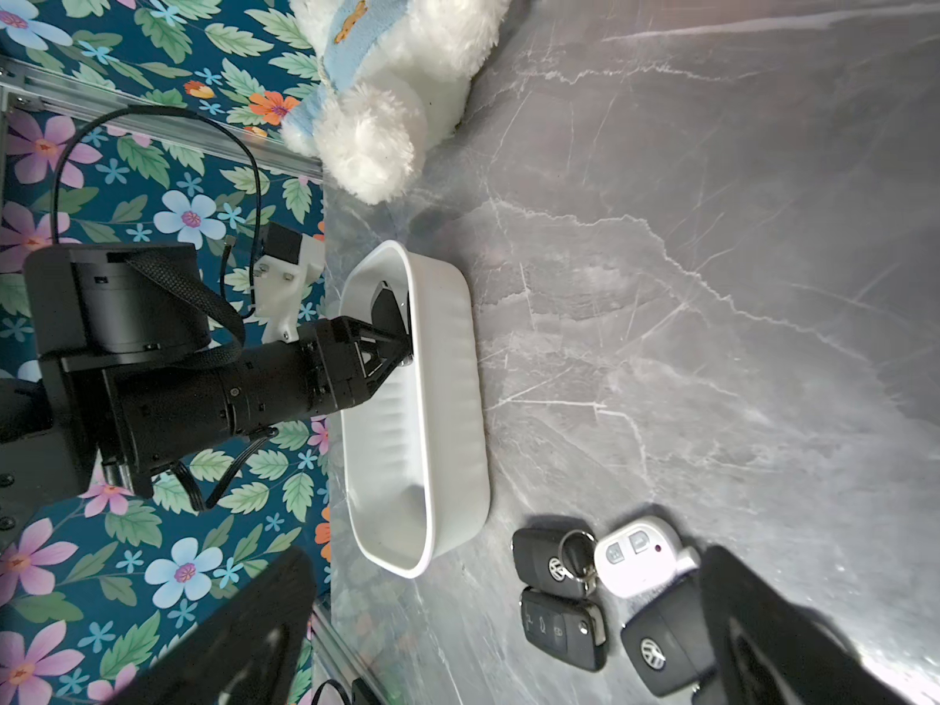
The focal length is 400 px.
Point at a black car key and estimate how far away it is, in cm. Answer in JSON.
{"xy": [564, 627], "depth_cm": 23.9}
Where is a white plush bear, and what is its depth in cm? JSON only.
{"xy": [403, 52], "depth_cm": 29.2}
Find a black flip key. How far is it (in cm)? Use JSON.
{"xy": [666, 640], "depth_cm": 19.2}
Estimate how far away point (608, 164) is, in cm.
23.7
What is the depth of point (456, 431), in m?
0.290
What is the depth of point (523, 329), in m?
0.290
